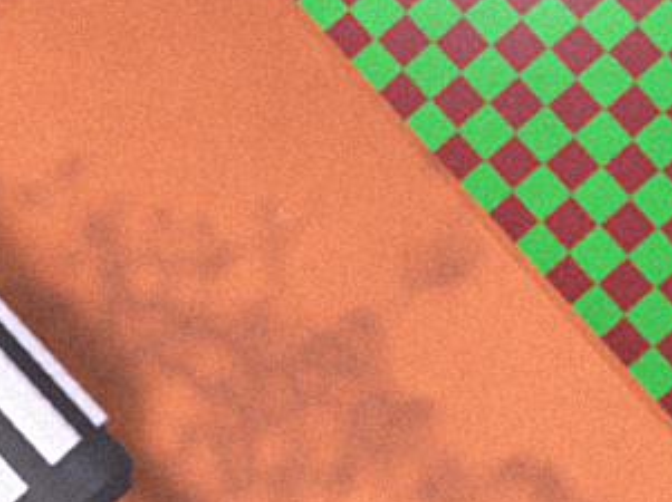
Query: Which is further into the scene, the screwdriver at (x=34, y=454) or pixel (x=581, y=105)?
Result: Looks like pixel (x=581, y=105).
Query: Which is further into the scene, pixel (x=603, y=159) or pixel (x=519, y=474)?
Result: Looks like pixel (x=603, y=159).
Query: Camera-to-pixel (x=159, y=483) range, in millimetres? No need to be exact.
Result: Close to 203 millimetres.
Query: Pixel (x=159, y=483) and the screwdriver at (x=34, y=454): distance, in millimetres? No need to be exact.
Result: I get 26 millimetres.
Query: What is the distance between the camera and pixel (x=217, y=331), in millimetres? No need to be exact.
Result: Looks like 202 millimetres.
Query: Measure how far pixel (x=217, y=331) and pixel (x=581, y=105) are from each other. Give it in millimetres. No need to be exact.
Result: I get 753 millimetres.
